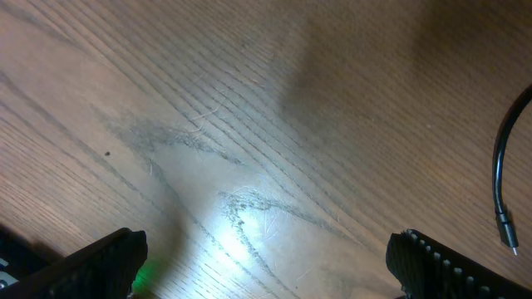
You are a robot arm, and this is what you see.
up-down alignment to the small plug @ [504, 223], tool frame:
Down: 5.7 centimeters
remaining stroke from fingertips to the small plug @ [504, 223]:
7.5 centimeters
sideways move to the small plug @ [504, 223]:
Right: 16.7 centimeters
